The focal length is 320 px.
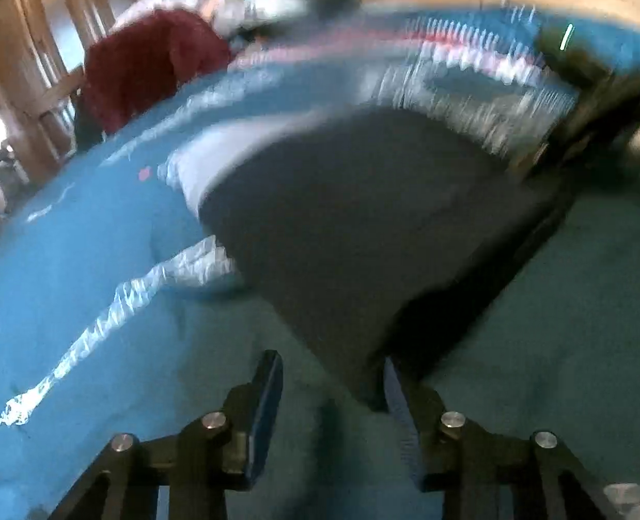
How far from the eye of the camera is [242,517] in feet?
0.31

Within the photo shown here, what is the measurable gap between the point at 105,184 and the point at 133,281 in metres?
0.34

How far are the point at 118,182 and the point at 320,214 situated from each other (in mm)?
403

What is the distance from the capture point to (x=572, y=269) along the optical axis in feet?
0.45

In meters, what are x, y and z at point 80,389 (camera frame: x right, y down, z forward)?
(-0.168, 0.085, 0.160)

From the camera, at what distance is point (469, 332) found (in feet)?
0.43

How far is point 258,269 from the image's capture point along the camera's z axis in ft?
0.60

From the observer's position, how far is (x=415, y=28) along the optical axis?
1.969 feet

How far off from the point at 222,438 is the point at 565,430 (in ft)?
0.42

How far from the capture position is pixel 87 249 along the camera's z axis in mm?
295

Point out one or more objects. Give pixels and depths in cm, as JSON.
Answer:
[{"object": "dark red garment", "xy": [148, 65], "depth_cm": 103.1}, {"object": "blue bedspread", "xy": [66, 266], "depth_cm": 28.5}, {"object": "dark navy garment", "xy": [360, 225], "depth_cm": 17.9}]

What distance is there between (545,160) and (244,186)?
0.804ft

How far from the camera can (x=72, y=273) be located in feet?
0.88

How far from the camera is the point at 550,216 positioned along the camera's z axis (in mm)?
168

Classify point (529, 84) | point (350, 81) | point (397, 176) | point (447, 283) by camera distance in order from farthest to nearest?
1. point (350, 81)
2. point (529, 84)
3. point (397, 176)
4. point (447, 283)

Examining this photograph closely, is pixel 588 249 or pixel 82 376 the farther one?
pixel 82 376

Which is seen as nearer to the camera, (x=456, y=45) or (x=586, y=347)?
(x=586, y=347)

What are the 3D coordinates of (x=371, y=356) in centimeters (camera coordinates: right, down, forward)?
(2.0, 3.8, 12.2)
